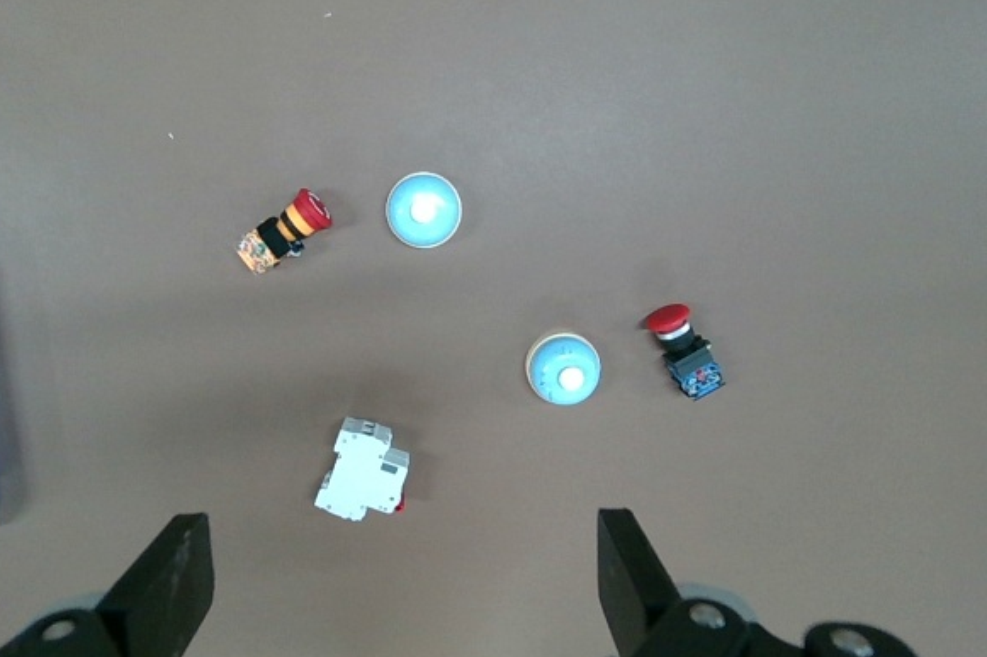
**What width must the gripper clear to close on the white breaker, in centimetres? No need to be exact.**
Close to 6 cm.

